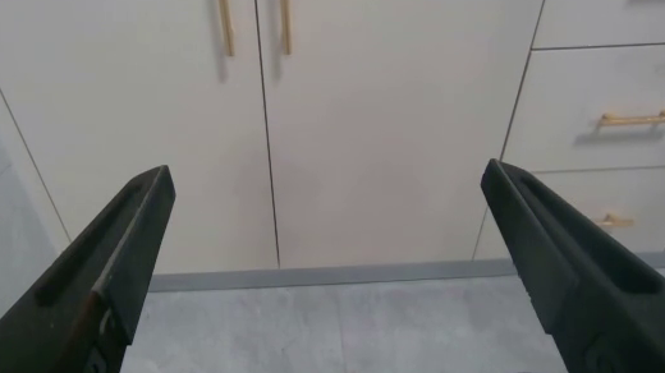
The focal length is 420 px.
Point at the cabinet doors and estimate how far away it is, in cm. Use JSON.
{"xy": [404, 113], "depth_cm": 66.3}
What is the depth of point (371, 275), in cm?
95.7
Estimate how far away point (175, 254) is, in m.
0.82
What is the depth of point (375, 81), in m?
0.63
